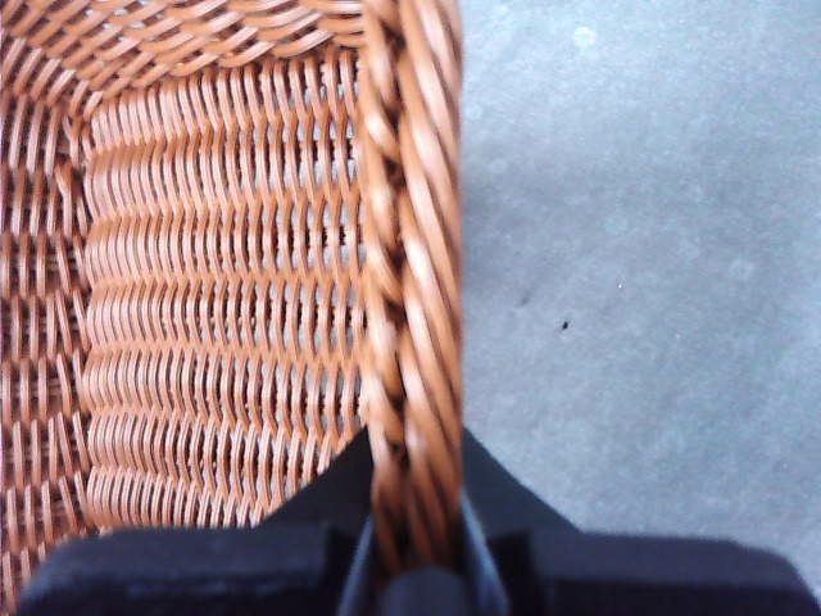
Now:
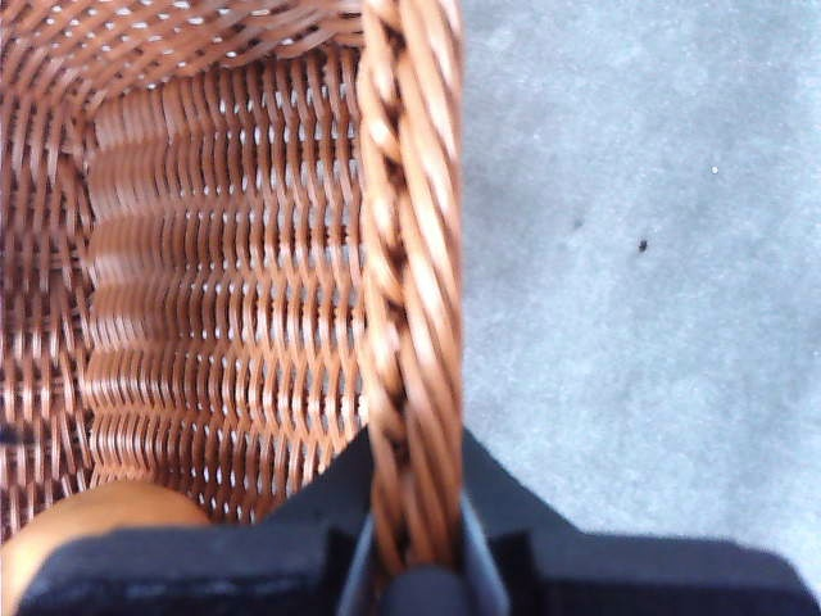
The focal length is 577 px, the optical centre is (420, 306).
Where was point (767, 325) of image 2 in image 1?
[636, 393]
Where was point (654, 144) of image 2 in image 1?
[586, 259]
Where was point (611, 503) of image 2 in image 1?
hidden
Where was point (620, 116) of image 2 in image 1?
[567, 236]
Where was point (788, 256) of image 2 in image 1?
[657, 350]
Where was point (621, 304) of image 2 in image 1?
[544, 362]
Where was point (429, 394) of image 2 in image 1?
moved
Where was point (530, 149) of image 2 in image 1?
[502, 243]
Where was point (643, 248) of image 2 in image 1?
[566, 326]
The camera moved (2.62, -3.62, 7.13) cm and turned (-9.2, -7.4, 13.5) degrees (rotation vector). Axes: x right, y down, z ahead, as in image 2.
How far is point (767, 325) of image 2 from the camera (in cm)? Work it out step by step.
In image 1: (636, 393)
Lens distortion: small
With the camera's turn undone = (636, 393) rotated by (9.2, 7.4, -13.5) degrees = (729, 238)
Parallax in y = 238 - 325 = -87 px
Pixels from centre = 238 - 306 = -68 px
Depth = (focal length * move down - pixels from centre * move ahead) / parallax = (577 * (-3.62) - (-68) * 7.13) / (-87) = (-2088.74 - (-484.84)) / (-87) = -1603.9 / (-87) = 18.4 cm
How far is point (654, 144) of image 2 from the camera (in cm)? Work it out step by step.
In image 1: (586, 259)
Lens distortion: small
With the camera's turn undone = (586, 259) rotated by (9.2, 7.4, -13.5) degrees = (648, 110)
Parallax in y = 110 - 144 = -34 px
Pixels from centre = 110 - 306 = -196 px
Depth = (focal length * move down - pixels from centre * move ahead) / parallax = (577 * (-3.62) - (-196) * 7.13) / (-34) = (-2088.74 - (-1397.48)) / (-34) = -691.26 / (-34) = 20.3 cm
